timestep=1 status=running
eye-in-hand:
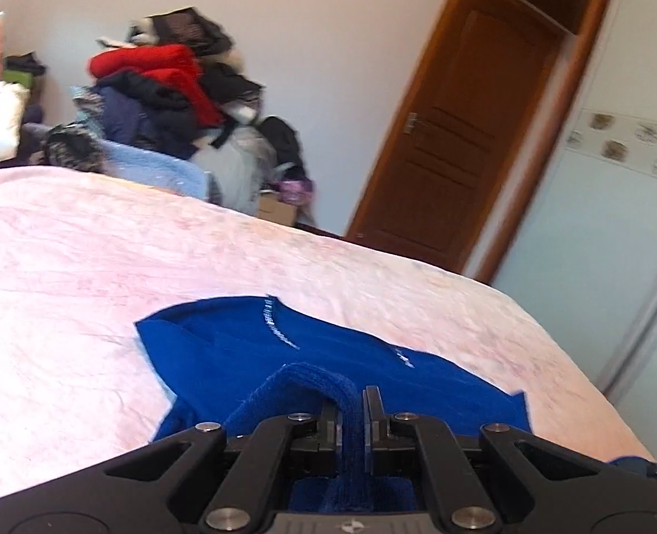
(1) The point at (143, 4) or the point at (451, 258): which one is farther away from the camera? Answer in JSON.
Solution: {"result": "point at (451, 258)"}
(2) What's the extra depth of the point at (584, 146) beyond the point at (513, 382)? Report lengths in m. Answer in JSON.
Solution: {"result_m": 0.70}
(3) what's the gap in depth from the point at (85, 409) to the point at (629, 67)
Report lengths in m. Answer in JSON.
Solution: {"result_m": 0.83}
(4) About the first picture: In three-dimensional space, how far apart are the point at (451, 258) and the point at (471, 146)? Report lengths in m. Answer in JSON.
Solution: {"result_m": 0.80}
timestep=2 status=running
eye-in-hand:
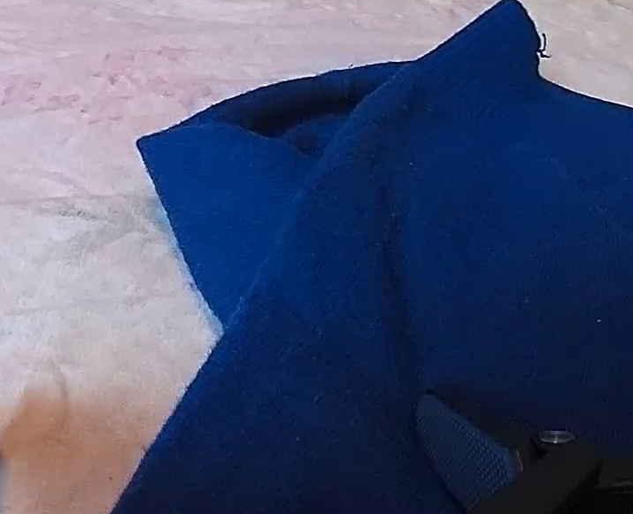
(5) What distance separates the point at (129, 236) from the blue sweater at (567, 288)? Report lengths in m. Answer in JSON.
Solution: {"result_m": 0.14}
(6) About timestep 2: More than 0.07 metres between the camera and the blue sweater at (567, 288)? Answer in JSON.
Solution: {"result": true}
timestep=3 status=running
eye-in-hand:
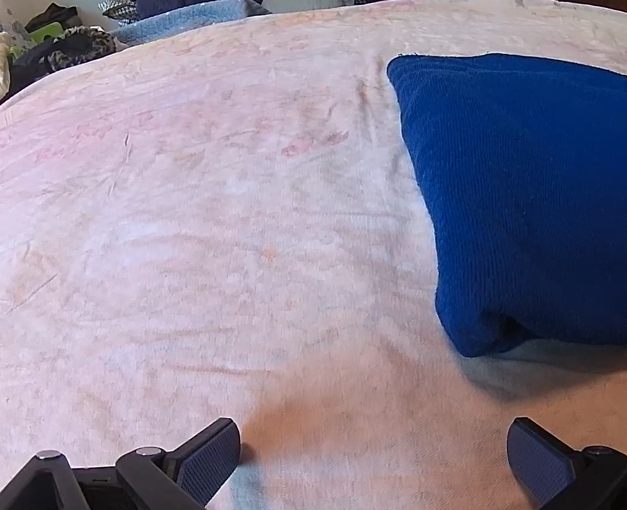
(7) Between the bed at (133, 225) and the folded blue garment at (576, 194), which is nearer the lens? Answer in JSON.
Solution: {"result": "folded blue garment"}
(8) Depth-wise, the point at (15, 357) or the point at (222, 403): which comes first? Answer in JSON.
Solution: {"result": "point at (222, 403)"}
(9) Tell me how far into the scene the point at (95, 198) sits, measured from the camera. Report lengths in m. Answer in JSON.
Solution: {"result_m": 0.32}
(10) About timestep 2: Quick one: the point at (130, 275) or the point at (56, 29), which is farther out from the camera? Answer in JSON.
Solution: {"result": "point at (56, 29)"}
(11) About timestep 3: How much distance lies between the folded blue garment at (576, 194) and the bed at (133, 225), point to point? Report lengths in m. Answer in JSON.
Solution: {"result_m": 0.25}
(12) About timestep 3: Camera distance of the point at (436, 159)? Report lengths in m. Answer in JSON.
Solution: {"result_m": 0.21}
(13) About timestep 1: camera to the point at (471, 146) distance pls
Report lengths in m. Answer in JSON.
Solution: {"result_m": 2.59}
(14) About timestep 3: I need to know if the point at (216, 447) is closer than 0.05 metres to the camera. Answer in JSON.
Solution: {"result": false}
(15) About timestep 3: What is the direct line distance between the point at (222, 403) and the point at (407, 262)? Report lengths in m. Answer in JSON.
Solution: {"result_m": 0.10}
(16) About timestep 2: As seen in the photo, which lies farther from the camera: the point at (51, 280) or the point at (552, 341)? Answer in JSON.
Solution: {"result": "point at (51, 280)"}
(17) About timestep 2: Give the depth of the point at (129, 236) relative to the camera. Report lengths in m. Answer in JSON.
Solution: {"result_m": 0.21}
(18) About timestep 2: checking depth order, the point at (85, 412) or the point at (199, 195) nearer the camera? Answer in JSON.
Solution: {"result": "point at (85, 412)"}
